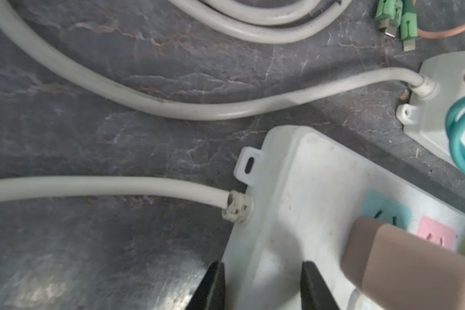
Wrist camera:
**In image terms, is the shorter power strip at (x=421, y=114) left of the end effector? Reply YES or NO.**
NO.

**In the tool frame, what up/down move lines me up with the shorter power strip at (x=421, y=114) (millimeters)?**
31 millimeters up.

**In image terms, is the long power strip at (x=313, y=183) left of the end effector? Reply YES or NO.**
NO.

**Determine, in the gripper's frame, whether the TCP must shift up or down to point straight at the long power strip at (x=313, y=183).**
Up.

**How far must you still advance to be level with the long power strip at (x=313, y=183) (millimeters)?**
About 17 millimeters.

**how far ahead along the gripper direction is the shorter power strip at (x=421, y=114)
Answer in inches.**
About 3.2 inches.

